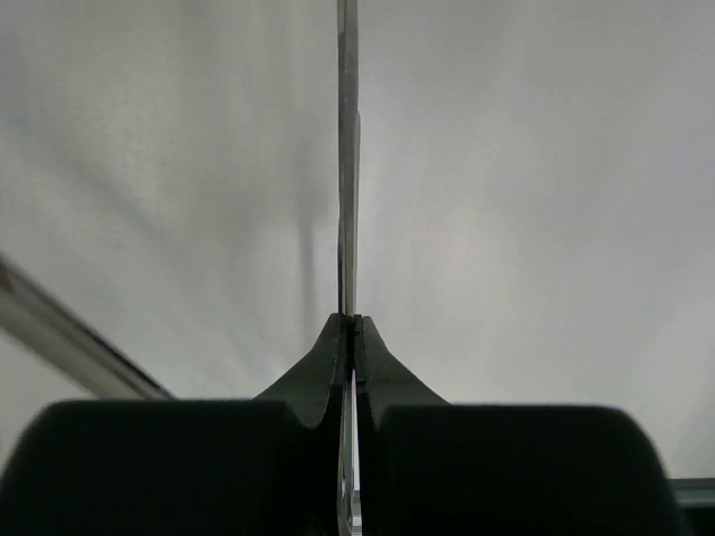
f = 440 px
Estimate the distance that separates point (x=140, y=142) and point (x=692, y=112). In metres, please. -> About 0.252 m.
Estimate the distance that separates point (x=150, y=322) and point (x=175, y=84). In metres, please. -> About 0.103 m.
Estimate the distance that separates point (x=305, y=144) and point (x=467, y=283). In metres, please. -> About 0.108 m.
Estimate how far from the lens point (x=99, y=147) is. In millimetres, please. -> About 162 mm.
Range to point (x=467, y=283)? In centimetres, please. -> About 22.6 cm.
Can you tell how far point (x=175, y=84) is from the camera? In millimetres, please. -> About 159 mm.
